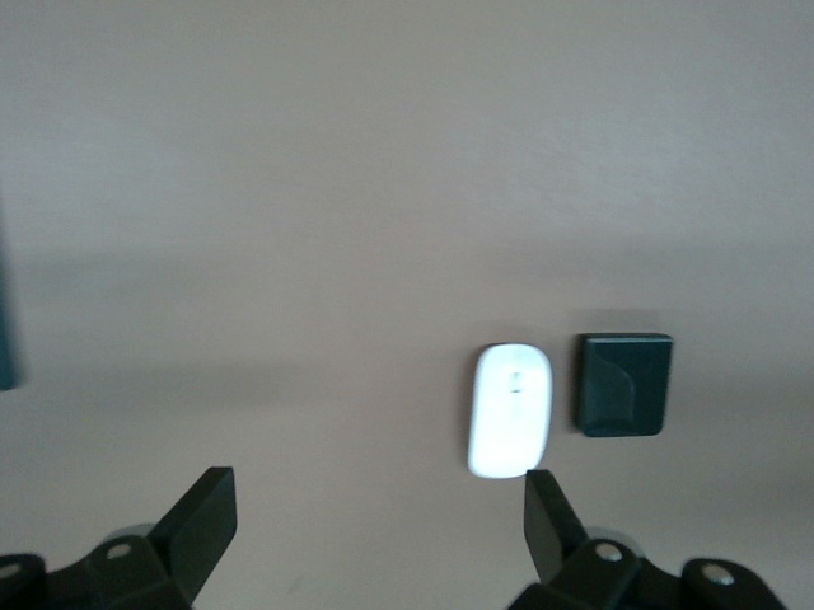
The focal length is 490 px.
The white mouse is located 22 cm from the end effector's fingertips.
